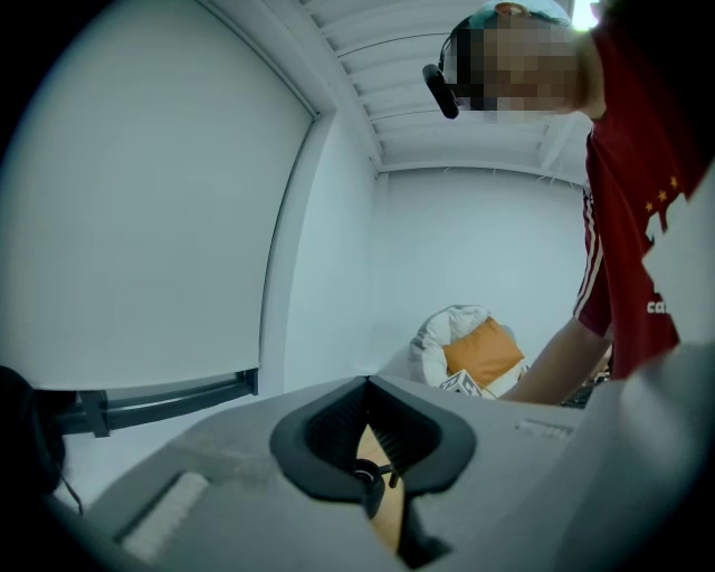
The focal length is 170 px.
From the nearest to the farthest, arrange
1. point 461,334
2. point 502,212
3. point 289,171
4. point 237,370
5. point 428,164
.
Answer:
point 237,370
point 289,171
point 461,334
point 502,212
point 428,164

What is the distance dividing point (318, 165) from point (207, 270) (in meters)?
0.855

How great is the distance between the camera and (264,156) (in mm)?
724

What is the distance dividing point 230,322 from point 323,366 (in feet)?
2.348

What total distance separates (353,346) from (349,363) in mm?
170

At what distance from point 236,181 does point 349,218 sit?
842 millimetres

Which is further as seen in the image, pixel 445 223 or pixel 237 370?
pixel 445 223

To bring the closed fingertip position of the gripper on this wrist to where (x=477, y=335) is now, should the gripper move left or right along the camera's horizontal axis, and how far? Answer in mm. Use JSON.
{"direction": "right", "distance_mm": 827}

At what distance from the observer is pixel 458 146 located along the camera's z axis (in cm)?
132.9

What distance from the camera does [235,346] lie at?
731mm

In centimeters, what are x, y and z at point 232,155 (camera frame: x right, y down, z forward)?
(-61.5, -64.5, 56.8)

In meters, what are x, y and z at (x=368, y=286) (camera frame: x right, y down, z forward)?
(0.080, -0.026, 1.756)

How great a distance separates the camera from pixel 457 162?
137.9 cm

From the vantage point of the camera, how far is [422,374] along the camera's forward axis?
3.079 feet

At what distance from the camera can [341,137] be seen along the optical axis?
1030 millimetres

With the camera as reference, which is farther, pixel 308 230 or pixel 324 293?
pixel 324 293

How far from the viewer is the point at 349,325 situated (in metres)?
1.478

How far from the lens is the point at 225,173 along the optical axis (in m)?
0.565

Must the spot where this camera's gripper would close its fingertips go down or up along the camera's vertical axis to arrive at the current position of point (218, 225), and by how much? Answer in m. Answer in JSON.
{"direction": "up", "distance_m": 0.343}

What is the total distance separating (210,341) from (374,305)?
1382mm

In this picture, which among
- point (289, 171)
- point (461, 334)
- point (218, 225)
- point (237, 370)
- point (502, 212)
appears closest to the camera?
point (218, 225)

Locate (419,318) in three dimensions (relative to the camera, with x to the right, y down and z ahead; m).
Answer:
(0.559, 0.284, 1.535)

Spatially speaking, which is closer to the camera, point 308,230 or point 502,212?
point 308,230

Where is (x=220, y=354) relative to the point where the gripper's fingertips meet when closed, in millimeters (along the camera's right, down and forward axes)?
(-692, 269, 546)

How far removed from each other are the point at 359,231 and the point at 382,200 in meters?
0.602

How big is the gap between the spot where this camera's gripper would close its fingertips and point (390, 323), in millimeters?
1573

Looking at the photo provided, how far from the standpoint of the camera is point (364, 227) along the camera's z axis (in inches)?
62.23
